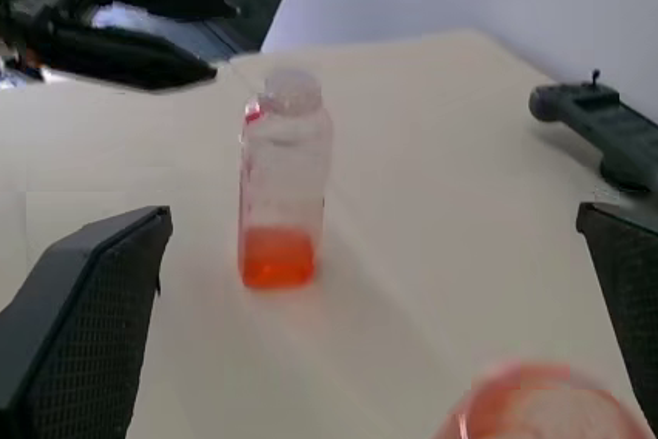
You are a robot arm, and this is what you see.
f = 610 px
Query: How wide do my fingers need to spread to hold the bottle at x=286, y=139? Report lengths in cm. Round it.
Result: 5 cm
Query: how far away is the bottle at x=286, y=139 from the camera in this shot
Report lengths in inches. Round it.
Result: 14 in
